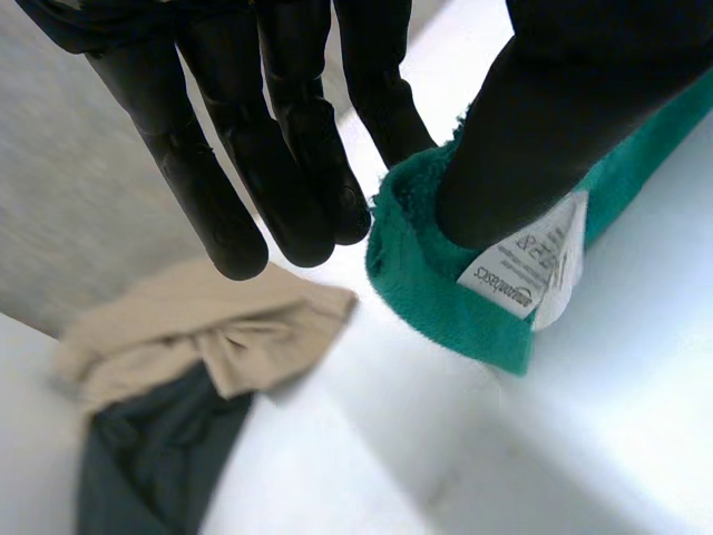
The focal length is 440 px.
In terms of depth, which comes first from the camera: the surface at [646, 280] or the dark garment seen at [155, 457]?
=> the surface at [646, 280]
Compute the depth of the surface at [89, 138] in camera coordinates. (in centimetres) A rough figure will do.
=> 60 cm
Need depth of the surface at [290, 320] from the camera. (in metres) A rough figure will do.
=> 0.42 m
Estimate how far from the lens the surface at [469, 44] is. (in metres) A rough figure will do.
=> 0.62 m
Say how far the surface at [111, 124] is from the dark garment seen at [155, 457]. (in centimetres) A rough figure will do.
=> 47 cm
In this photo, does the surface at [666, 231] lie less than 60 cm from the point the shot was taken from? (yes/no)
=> yes
